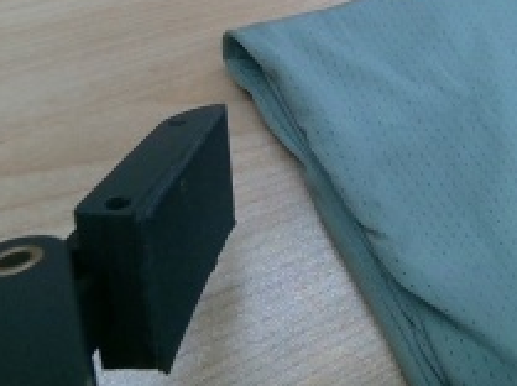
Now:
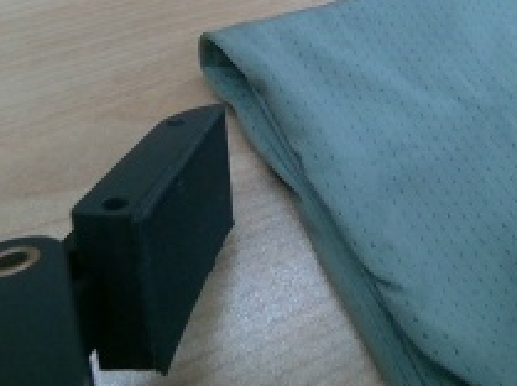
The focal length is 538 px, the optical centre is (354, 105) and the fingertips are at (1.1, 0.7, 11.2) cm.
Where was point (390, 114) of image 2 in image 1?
[381, 100]
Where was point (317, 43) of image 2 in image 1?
[321, 40]
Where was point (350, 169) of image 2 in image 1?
[346, 142]
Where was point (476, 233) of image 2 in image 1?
[451, 199]
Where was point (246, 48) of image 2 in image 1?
[261, 43]
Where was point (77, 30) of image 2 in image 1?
[120, 29]
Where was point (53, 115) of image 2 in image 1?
[101, 98]
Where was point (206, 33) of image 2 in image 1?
[229, 31]
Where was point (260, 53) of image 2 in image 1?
[274, 47]
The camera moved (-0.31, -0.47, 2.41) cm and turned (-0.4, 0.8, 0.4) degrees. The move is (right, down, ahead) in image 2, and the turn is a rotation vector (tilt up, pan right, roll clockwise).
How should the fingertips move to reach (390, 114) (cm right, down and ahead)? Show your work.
Same point in image 1: (381, 100)
Lens distortion: small
Corrected for the turn = (381, 100) rotated by (0.4, -0.8, -0.4) degrees = (373, 96)
Shift in y = 96 − 114 = -18 px
Pixels from centre = 96 − 105 = -9 px
Depth = (focal length × move down − pixels from centre × move ahead) / shift = (538 × (-0.47) − (-9) × 2.41) / (-18) = (-252.86 − (-21.69)) / (-18) = -231.17 / (-18) = 12.8 cm
Right of the camera = (x − centre x) × depth / focal length = (390 − 354) × 12.8 / 538 = 0.9 cm
Down from the camera = (y − centre y) × depth / focal length = (114 − 105) × 12.8 / 538 = 0.2 cm
From the fingertips = (right, down, depth) − fingertips = (0.9, 0.2, 12.8) − (1.1, 0.7, 11.2) = (-0.2, -0.5, 1.6) cm
Is that point where the fingertips would close? no
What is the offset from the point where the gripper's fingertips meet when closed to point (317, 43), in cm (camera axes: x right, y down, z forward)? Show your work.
Same point in image 1: (321, 40)
Lens distortion: small
Corrected for the turn = (321, 40) rotated by (0.4, -0.8, -0.4) degrees = (313, 36)
Shift in y = 36 − 43 = -7 px, too small to triangulate
Depth by eye ≈ 13.6 cm
Right of the camera = (x − centre x) × depth / focal length = (317 − 354) × 13.6 / 538 = -0.9 cm
Down from the camera = (y − centre y) × depth / focal length = (43 − 105) × 13.6 / 538 = -1.6 cm
From the fingertips = (right, down, depth) − fingertips = (-0.9, -1.6, 13.6) − (1.1, 0.7, 11.2) = (-2.0, -2.3, 2.4) cm
Is that point where the fingertips would close? no
